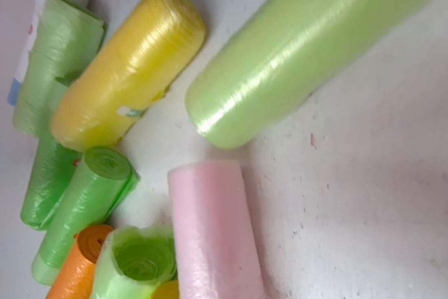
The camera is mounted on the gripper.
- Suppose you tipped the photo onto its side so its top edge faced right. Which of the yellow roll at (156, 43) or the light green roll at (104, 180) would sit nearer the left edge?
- the light green roll
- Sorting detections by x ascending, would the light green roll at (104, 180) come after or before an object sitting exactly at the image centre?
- before
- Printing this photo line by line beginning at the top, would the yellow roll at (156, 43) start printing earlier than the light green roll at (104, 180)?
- yes
